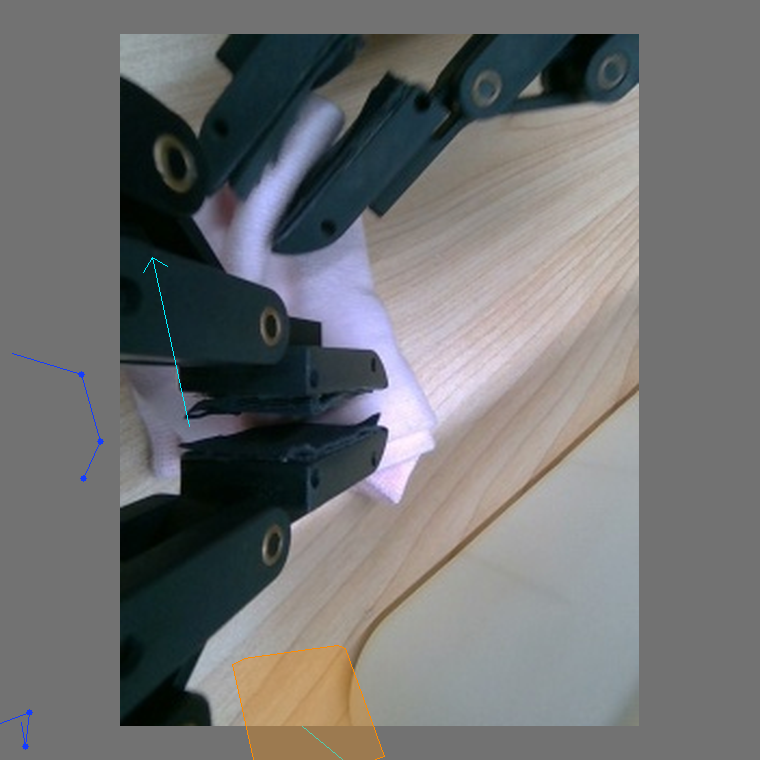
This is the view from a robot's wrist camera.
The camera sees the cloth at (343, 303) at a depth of 9.5 cm.
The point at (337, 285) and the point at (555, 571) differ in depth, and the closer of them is the point at (337, 285).
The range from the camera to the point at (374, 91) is 8.8 cm.
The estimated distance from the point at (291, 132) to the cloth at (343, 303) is 3.4 cm.
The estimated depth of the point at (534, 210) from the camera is 17.7 cm.
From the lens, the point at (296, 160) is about 9.0 cm away.
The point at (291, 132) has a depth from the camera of 8.9 cm.
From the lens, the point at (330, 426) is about 9.2 cm away.
